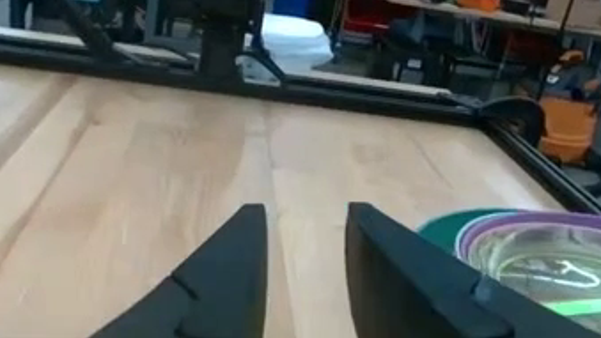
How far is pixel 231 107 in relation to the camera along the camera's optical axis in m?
0.708

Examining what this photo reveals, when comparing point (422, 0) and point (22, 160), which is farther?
point (422, 0)

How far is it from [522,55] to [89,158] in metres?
3.221

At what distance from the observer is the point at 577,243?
418 millimetres

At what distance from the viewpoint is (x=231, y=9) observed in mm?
692

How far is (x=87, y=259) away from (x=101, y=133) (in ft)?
0.715

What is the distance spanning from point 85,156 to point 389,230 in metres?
0.469

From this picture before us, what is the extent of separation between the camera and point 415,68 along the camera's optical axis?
3.144 meters

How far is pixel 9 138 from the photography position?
511 mm

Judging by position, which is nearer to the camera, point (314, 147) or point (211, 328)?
point (211, 328)

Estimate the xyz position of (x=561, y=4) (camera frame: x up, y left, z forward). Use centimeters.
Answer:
(74.5, -116.4, 264.4)

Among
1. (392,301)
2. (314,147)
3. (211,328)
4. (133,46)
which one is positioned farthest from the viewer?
(133,46)

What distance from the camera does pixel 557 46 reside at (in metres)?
3.197

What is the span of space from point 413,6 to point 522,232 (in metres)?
3.033

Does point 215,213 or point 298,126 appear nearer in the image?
point 215,213

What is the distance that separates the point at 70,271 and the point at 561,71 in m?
3.319

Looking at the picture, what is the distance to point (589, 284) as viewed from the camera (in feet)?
1.244

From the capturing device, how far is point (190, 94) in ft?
2.369

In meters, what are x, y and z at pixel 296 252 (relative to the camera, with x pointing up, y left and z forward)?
(-0.062, 0.004, 0.439)

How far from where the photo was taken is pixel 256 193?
0.513 metres

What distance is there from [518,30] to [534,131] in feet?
8.791

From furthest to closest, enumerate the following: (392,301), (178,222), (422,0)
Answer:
1. (422,0)
2. (178,222)
3. (392,301)

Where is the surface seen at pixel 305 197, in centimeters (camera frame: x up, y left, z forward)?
(-2.5, -0.3, 52.4)
